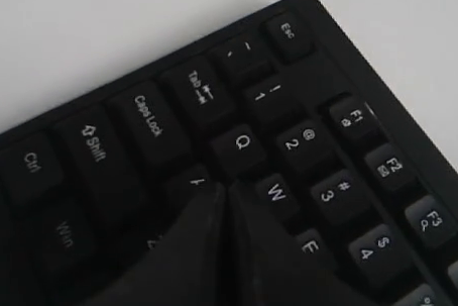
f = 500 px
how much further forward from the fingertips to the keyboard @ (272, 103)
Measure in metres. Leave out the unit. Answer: 0.051
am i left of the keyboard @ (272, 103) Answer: yep
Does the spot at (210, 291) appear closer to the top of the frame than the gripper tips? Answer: nope
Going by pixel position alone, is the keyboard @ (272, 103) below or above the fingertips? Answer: above
